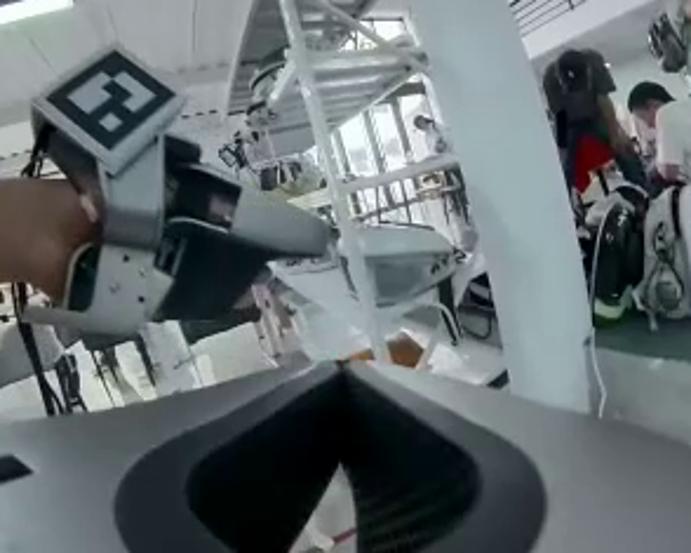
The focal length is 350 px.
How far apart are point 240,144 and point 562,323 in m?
1.824

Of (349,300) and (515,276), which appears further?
(349,300)

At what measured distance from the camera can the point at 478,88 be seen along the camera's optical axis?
870mm

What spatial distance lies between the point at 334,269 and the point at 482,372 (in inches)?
31.47

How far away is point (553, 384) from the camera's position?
1.046 m

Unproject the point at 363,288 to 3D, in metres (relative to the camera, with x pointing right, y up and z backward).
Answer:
(0.048, -0.033, -0.993)

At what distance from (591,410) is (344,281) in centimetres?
105.1

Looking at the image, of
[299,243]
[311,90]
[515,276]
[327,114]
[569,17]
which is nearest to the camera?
[299,243]

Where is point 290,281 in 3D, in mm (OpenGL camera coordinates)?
(-277, -28, -1804)

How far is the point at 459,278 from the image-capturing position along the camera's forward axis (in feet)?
3.837

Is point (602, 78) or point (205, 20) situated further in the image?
point (205, 20)

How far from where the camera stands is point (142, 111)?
148 mm

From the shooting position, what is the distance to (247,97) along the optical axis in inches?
80.90

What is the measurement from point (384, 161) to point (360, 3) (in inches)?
195.10

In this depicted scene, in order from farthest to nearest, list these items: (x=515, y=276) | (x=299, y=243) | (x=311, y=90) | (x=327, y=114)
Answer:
(x=327, y=114) → (x=515, y=276) → (x=311, y=90) → (x=299, y=243)

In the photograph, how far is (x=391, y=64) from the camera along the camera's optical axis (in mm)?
1133

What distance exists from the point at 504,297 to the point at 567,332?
0.228m

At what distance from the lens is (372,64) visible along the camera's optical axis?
42.73 inches

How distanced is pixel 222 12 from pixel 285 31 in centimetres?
165.9

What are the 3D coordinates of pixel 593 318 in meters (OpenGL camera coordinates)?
(0.812, -0.177, -1.067)

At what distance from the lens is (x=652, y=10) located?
3.157 metres

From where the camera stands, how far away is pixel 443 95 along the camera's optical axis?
0.971 metres

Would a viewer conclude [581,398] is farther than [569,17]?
No
